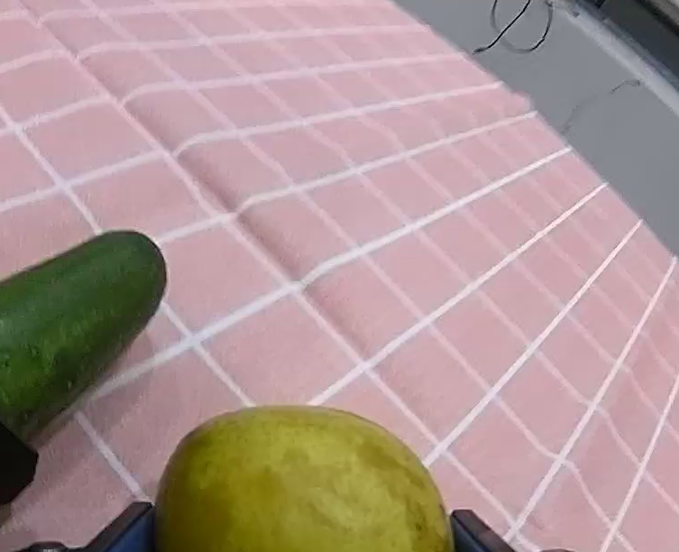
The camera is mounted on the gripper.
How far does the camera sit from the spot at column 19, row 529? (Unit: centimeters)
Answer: From the viewpoint of this photo, the spot at column 19, row 529 is 14.1 cm away.
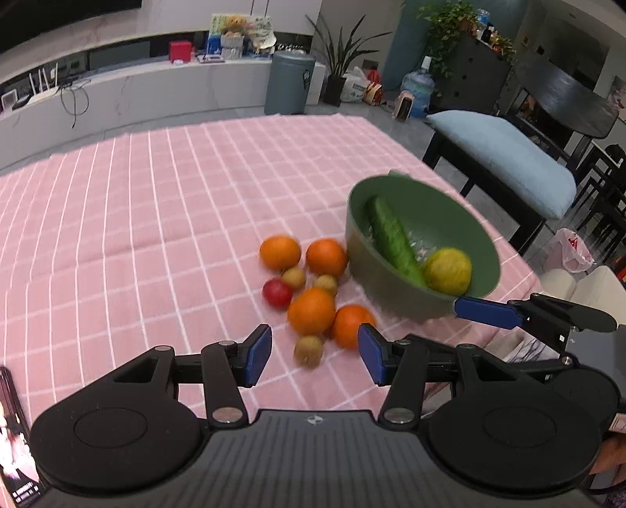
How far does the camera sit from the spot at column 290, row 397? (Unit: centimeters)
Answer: From the viewpoint of this photo, the spot at column 290, row 397 is 22.3 cm away.
